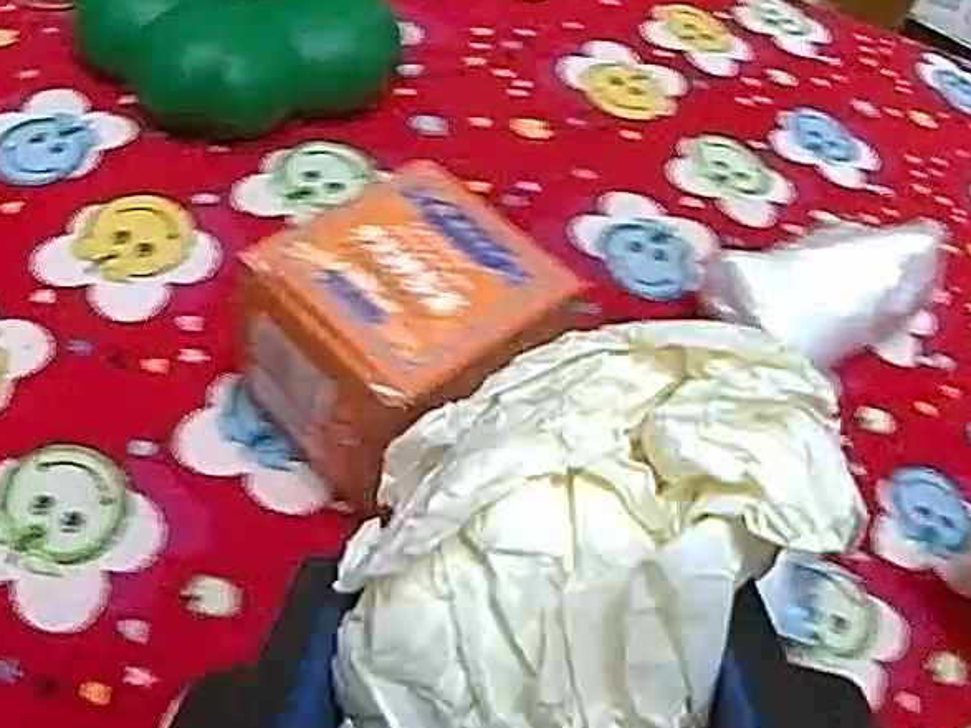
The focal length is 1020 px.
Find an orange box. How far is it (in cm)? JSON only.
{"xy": [379, 310], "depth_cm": 17.5}
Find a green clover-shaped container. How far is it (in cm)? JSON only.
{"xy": [222, 63], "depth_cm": 24.5}
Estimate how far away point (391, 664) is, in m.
0.099
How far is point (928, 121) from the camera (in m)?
0.374
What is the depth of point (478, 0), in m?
0.327
